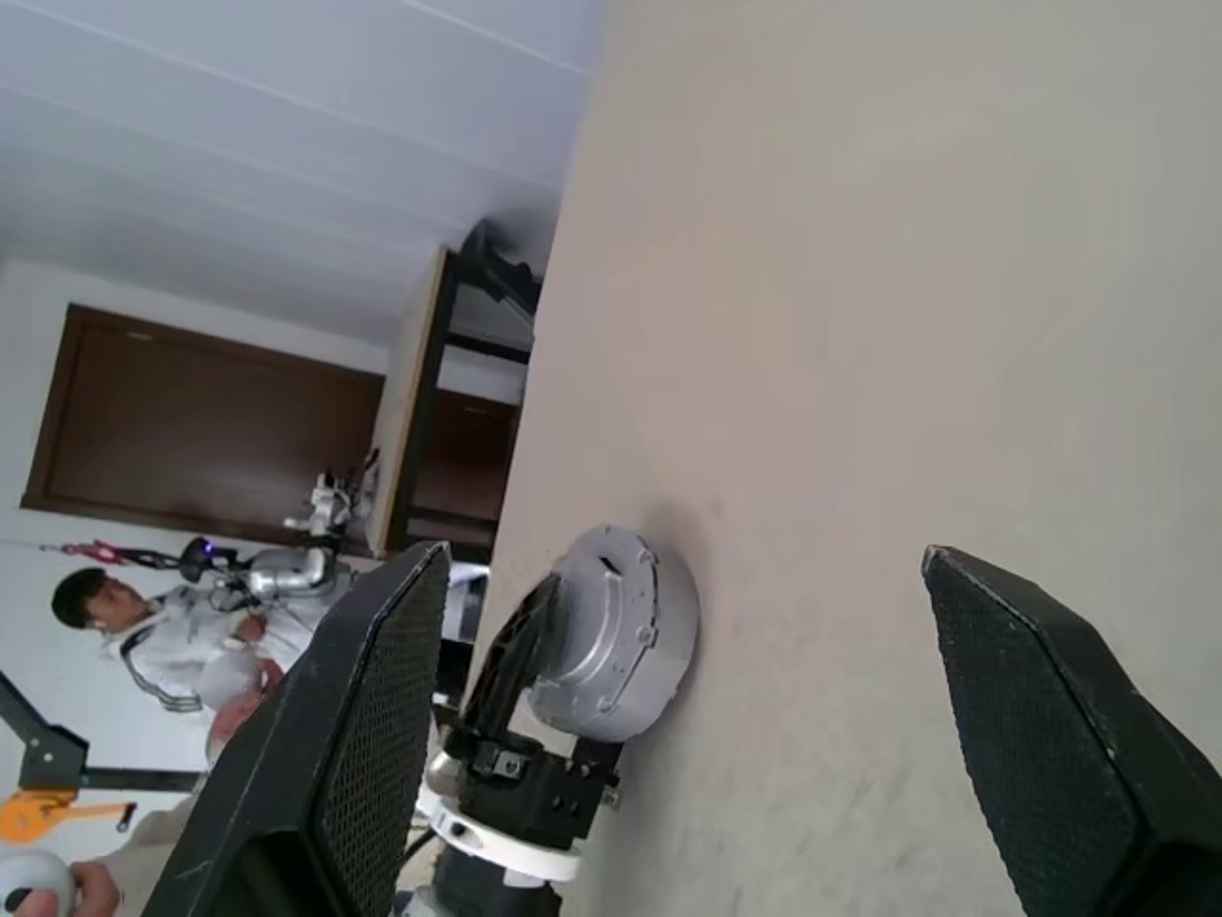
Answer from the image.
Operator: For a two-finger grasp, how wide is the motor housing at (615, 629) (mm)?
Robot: Roughly 65 millimetres.
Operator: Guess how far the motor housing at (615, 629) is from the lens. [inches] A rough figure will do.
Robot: About 12 inches from the camera.
